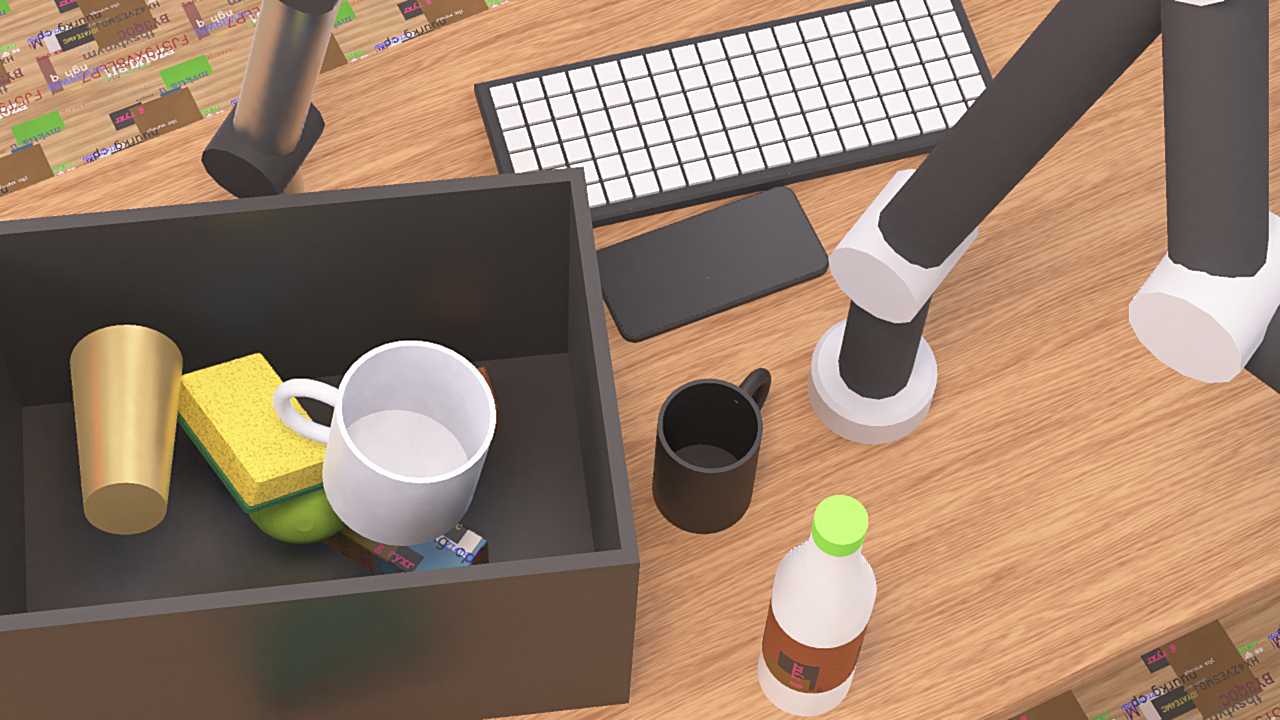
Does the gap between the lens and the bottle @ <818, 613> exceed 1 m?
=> yes
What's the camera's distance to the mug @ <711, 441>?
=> 1.71 m
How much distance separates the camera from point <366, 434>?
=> 1.55 m
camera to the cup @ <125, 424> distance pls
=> 1.47 m
